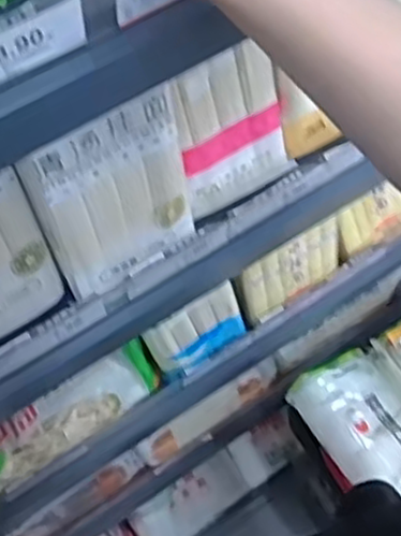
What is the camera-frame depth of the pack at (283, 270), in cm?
91.9
